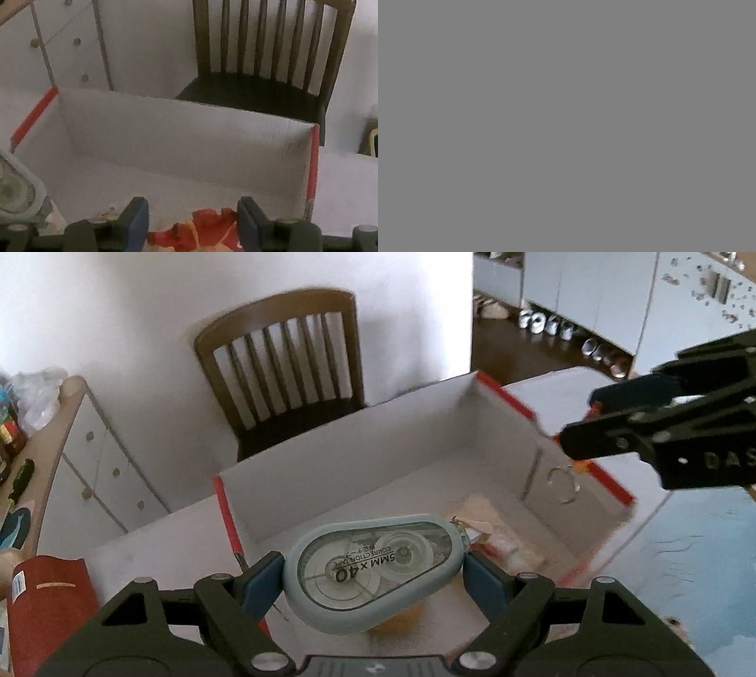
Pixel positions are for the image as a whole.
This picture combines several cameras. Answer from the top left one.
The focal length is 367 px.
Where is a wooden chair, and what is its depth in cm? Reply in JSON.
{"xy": [272, 35], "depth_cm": 104.7}
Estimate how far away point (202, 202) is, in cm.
39.3
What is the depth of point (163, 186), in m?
0.410
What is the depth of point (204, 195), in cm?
40.0
